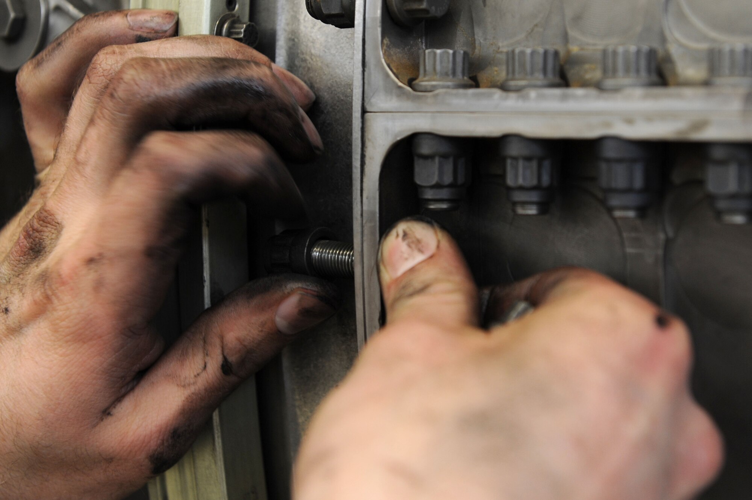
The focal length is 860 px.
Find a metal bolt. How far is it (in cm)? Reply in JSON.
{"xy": [310, 254], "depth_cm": 29.6}
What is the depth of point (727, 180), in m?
0.21
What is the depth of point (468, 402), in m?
0.19
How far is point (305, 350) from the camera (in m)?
0.32
